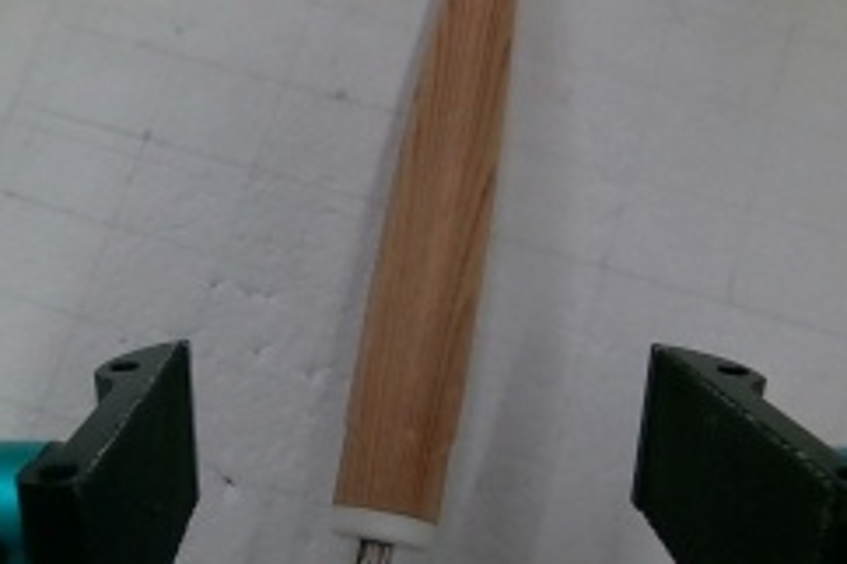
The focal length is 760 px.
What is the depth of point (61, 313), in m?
0.149
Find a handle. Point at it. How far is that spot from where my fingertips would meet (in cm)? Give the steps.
Where the fingertips would meet: pixel (411, 411), depth ≈ 11.4 cm
Handle: pixel (435, 229), depth ≈ 12.4 cm
Ahead = object depth − fingertip depth = 12.4 − 11.4 = 1.0 cm
Right of the fingertips ≈ 0.5 cm
Down from the fingertips ≈ -2.9 cm
Total distance = √(ahead² + right² + down²) = √(1.0² + 0.5² + (-2.9)²) = 3.1 cm
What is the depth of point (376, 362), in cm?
11.9
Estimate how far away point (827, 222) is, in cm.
14.5
